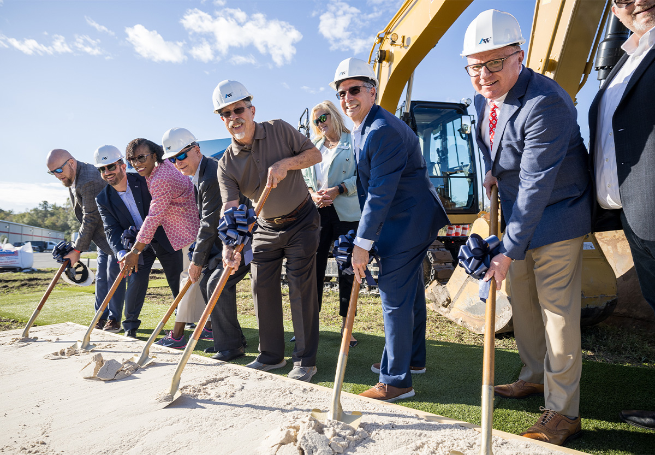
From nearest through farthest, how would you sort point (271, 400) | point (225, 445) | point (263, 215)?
point (225, 445) < point (271, 400) < point (263, 215)

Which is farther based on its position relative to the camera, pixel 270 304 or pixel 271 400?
pixel 270 304

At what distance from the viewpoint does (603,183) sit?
2.10 metres

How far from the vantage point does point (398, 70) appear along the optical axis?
233 inches

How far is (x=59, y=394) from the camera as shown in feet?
9.29

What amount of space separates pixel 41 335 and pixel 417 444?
4.32 meters

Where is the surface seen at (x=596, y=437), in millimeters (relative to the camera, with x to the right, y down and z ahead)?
(1337, 1045, 2072)

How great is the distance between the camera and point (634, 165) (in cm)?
188

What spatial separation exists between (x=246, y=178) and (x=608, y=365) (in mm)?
3061

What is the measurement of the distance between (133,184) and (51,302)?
4191 mm

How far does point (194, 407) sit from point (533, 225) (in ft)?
7.01

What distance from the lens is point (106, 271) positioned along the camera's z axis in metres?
5.32

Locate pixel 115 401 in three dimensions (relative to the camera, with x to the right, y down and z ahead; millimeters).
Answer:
(-1349, 1104, 2650)

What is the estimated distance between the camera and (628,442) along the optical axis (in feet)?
6.64

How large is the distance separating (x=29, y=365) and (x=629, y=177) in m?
4.44

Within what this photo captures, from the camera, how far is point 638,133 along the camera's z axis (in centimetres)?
185

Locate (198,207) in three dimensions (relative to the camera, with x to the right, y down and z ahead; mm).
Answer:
(-1199, -183, 3885)

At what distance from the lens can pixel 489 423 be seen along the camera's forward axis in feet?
5.57

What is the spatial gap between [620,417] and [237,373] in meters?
2.36

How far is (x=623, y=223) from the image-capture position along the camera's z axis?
2.08 metres

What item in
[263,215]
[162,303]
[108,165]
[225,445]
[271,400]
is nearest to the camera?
[225,445]

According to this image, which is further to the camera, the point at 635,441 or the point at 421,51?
the point at 421,51

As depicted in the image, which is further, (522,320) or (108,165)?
(108,165)
